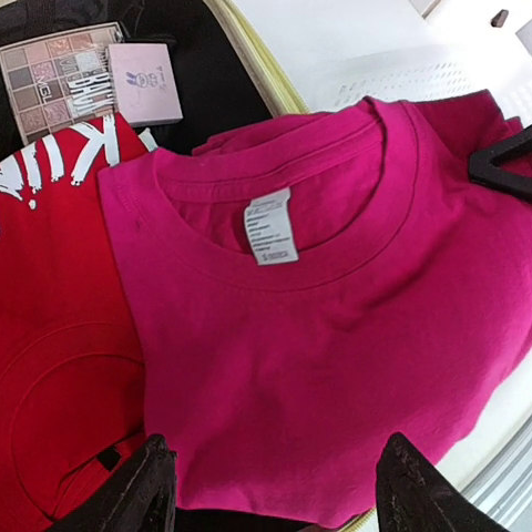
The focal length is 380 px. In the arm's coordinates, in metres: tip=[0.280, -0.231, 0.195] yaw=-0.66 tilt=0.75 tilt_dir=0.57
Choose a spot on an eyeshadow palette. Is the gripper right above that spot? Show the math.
Eyeshadow palette: pixel (58, 77)
Where the gripper would land: (220, 408)
Gap right in the image ≈ -0.136 m
Gap up in the image ≈ 0.219 m
Image right, in the arm's axes = (cos(yaw), sin(yaw)) = (cos(-0.66), sin(-0.66)) = (0.790, -0.613)
Image up, in the arm's axes = (-sin(yaw), cos(yaw)) = (0.613, 0.790)
Move = gap right * image right + gap up * image up = -0.136 * (0.790, -0.613) + 0.219 * (0.613, 0.790) = (0.027, 0.256) m
Target = tip + move = (0.280, -0.231) + (0.027, 0.256) = (0.307, 0.025) m
Length of the move = sqrt(0.027^2 + 0.256^2) = 0.257 m
Lined up (within 0.02 m)? 0.257 >= 0.02, so no
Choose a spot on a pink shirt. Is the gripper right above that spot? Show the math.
Pink shirt: pixel (286, 370)
Where the gripper would land: (220, 408)
Gap right in the image ≈ 0.031 m
Gap up in the image ≈ 0.020 m
Image right, in the arm's axes = (cos(yaw), sin(yaw)) = (cos(-0.66), sin(-0.66)) = (0.790, -0.613)
Image up, in the arm's axes = (-sin(yaw), cos(yaw)) = (0.613, 0.790)
Move = gap right * image right + gap up * image up = 0.031 * (0.790, -0.613) + 0.020 * (0.613, 0.790) = (0.037, -0.003) m
Target = tip + move = (0.280, -0.231) + (0.037, -0.003) = (0.317, -0.234) m
Length of the move = sqrt(0.037^2 + (-0.003)^2) = 0.037 m
Lined up (within 0.02 m)? 0.037 >= 0.02, so no
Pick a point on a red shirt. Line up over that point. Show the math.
Red shirt: pixel (40, 366)
Where the gripper would land: (220, 408)
Gap right in the image ≈ -0.106 m
Gap up in the image ≈ 0.014 m
Image right, in the arm's axes = (cos(yaw), sin(yaw)) = (cos(-0.66), sin(-0.66)) = (0.790, -0.613)
Image up, in the arm's axes = (-sin(yaw), cos(yaw)) = (0.613, 0.790)
Move = gap right * image right + gap up * image up = -0.106 * (0.790, -0.613) + 0.014 * (0.613, 0.790) = (-0.075, 0.076) m
Target = tip + move = (0.280, -0.231) + (-0.075, 0.076) = (0.205, -0.155) m
Length of the move = sqrt((-0.075)^2 + 0.076^2) = 0.107 m
Lined up already (within 0.02 m)? 0.107 >= 0.02, so no
